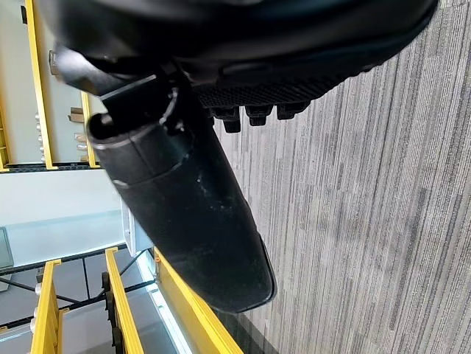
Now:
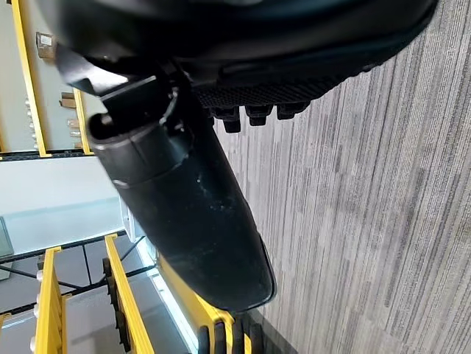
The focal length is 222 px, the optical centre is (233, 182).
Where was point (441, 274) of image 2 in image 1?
[447, 296]
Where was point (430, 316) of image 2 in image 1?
[437, 340]
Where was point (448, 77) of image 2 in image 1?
[447, 99]
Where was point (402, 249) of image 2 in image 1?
[406, 269]
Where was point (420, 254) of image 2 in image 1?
[425, 275]
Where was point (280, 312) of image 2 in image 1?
[282, 333]
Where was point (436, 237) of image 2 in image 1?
[440, 257]
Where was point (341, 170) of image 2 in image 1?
[342, 188]
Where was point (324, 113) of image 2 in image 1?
[325, 131]
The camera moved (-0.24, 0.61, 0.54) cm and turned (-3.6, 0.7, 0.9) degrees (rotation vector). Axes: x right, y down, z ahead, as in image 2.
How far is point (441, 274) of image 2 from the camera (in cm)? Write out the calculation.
Match in image 1: (447, 296)
Lens distortion: small
Without the rotation = (447, 296) rotated by (3.6, -0.7, -0.9) degrees = (437, 275)
Shift in x = 437 - 441 = -4 px, too small to triangulate
Depth by eye ~ 52.3 cm
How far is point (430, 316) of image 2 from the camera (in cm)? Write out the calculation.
Match in image 1: (437, 340)
Lens distortion: too large to triangulate
Depth by eye ~ 54.8 cm
